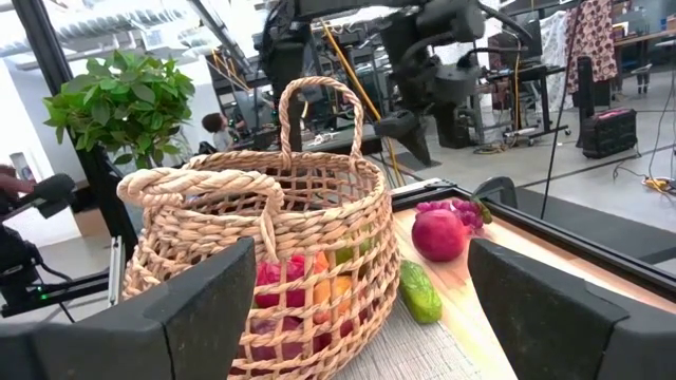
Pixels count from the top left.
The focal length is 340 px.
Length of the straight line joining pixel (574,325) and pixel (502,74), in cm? 515.2 cm
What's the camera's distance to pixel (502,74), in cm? 448.0 cm
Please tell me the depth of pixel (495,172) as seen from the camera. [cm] 370.0 cm
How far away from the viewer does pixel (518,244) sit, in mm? 522 mm
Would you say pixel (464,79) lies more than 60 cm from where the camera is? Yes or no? no
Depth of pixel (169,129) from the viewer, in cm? 59.3 cm
